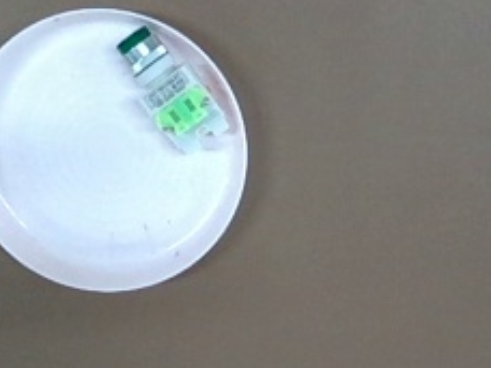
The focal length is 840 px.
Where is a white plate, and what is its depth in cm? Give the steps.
Position in the image: (82, 190)
Edges: (104, 9), (104, 289)
Span in the image = 289 - 9 = 280 px
Actual span ≈ 18.5 cm
Distance = focal length × actual span / span in the image = 840 × 18.5 / 280 = 55.5 cm
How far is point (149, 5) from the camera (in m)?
0.540
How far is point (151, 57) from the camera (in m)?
0.517
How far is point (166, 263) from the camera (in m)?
0.558
